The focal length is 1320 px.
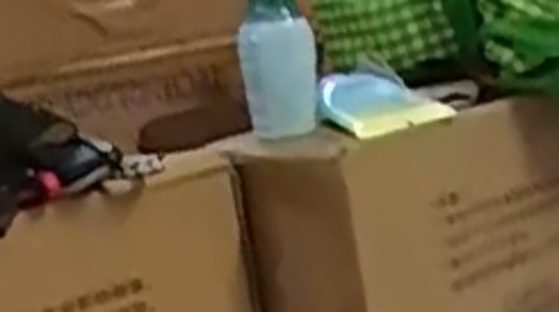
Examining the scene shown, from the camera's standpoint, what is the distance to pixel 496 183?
0.716m

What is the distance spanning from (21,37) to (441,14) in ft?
0.847

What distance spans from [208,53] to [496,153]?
0.277 metres

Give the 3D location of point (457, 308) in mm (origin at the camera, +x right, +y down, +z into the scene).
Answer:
(94, 80, 690)

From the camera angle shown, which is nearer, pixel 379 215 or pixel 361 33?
pixel 379 215

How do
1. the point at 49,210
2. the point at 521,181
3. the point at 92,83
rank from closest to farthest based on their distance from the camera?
the point at 49,210 < the point at 521,181 < the point at 92,83

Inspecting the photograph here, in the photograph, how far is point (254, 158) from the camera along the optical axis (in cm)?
68.2

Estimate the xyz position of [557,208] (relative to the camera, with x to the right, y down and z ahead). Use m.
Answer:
(0.161, 0.030, 0.761)

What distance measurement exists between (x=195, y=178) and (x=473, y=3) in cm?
19.9

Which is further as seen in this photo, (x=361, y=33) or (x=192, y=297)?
(x=361, y=33)

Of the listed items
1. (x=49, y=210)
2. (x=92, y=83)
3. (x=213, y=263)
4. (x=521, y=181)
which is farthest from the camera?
(x=92, y=83)

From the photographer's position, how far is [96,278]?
2.039 feet

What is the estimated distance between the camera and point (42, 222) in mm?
596

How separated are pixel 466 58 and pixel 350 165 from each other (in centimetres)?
16.8

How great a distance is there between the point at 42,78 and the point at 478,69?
272 mm

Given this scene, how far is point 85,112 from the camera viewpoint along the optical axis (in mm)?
868

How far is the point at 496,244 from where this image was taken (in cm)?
71.6

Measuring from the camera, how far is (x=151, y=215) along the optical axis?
0.641 m

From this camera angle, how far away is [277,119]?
71.7 cm

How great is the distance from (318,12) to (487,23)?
121mm

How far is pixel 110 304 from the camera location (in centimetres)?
62.8

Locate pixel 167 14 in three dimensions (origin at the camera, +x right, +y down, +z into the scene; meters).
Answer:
(-0.074, -0.094, 0.890)
